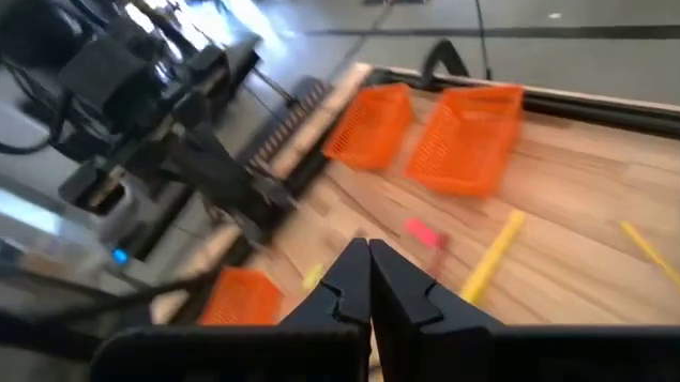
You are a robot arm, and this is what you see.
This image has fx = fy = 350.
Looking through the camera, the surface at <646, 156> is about 35.5 cm away.
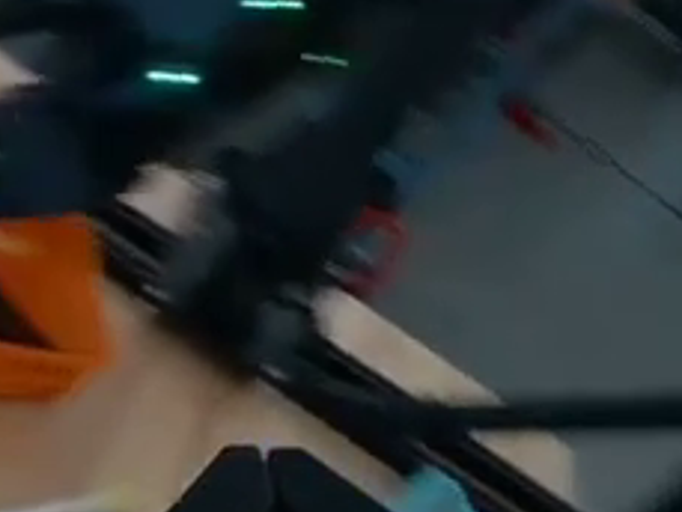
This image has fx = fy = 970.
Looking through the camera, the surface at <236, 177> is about 66.8 cm away.
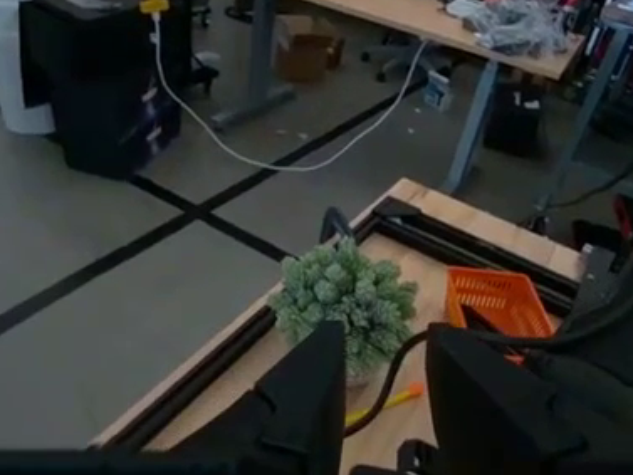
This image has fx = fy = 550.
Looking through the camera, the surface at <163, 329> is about 168.8 cm away.
